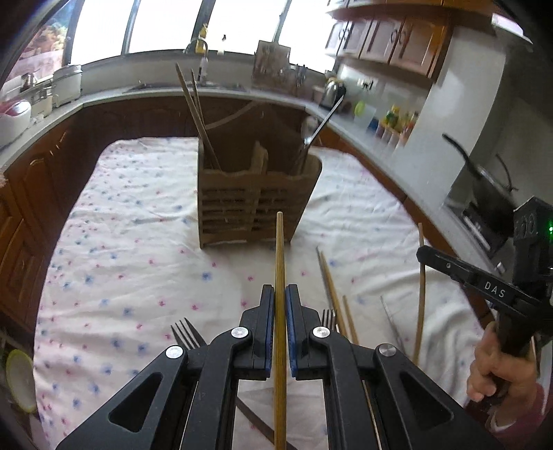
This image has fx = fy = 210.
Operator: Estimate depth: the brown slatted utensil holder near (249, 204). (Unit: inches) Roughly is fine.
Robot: Around 10 inches.
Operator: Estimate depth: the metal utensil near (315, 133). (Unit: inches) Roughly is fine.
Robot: Around 10 inches.
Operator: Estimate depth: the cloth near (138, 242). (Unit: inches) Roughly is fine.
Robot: Around 10 inches.
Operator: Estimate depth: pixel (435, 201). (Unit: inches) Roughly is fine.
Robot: Around 23 inches.
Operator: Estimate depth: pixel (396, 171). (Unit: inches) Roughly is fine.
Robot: Around 26 inches.
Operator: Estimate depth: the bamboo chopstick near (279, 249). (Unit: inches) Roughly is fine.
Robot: Around 6 inches.
